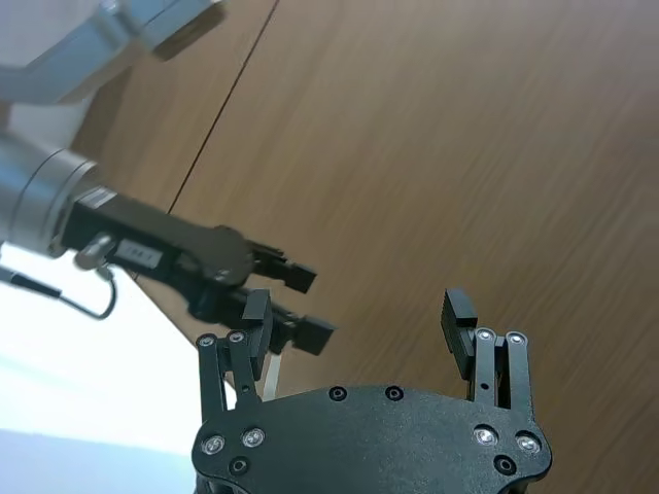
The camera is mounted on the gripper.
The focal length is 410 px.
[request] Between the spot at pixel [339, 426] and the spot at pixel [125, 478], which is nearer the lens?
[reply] the spot at pixel [339, 426]
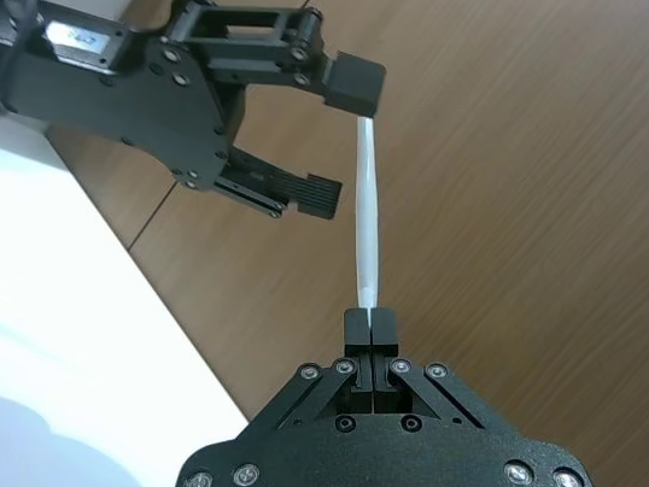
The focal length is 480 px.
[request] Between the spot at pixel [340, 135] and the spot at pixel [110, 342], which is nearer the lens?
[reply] the spot at pixel [110, 342]
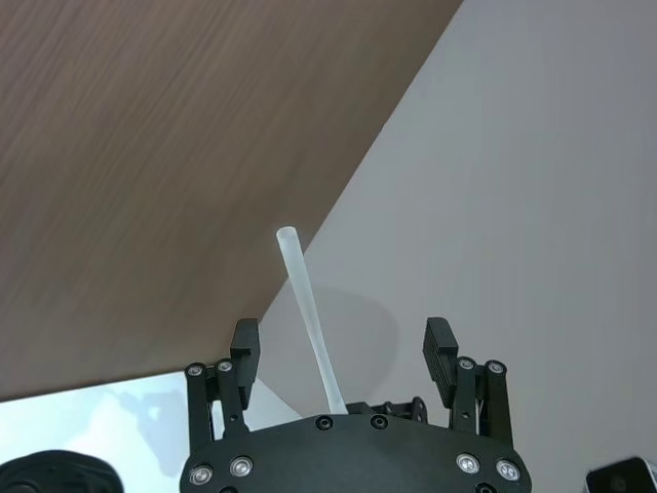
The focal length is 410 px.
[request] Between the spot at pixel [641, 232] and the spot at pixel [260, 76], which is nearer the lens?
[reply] the spot at pixel [260, 76]
